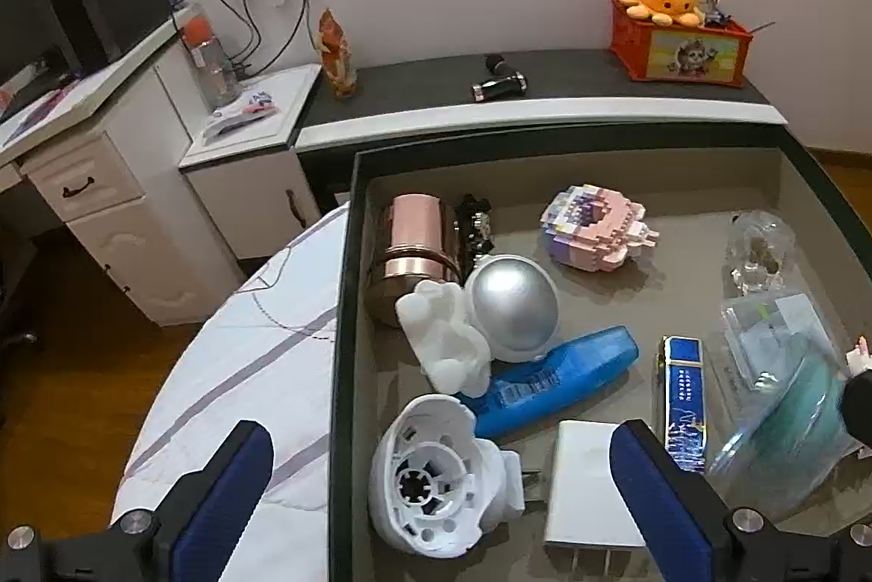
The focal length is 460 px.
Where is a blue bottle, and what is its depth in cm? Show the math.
Position in the image: (552, 382)
Opposite edges: (542, 356), (564, 409)
Span in pixels = sqrt((564 - 542)^2 + (409 - 356)^2) = 57 px
True span ≈ 2.4 cm
Distance = focal length * true span / span in pixels = 460 * 2.4 / 57 = 19.4 cm
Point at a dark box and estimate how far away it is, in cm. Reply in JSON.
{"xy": [344, 374], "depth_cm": 17.1}
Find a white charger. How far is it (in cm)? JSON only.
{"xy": [589, 494], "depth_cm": 15.3}
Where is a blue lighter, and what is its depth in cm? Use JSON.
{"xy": [682, 404], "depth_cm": 17.4}
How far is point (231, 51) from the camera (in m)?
1.061
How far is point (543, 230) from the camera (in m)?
0.244
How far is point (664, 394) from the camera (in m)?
0.182
